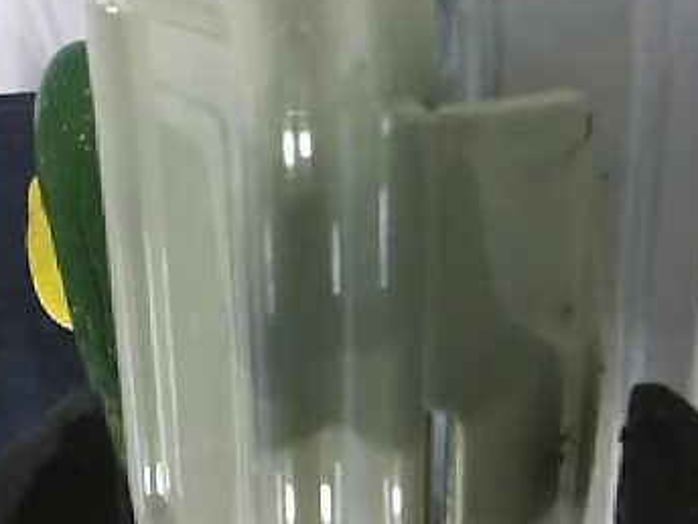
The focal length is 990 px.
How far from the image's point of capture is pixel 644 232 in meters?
0.145

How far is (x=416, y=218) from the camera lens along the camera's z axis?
0.321ft

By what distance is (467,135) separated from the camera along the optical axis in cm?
9.8

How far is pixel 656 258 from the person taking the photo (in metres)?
0.146

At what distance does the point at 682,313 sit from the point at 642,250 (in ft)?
0.036

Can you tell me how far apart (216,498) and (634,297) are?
0.237 ft

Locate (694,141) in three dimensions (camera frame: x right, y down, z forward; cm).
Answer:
(4.7, -1.7, 13.5)

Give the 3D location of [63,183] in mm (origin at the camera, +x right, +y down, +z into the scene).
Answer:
(-90, -25, 317)

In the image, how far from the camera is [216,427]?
152 mm

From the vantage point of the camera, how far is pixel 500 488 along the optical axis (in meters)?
0.113

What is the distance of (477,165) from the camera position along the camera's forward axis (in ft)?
0.325

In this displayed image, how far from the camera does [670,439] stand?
10.2 cm

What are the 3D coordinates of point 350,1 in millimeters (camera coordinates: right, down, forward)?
(0, -25, 96)

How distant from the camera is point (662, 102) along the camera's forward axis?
0.454 ft
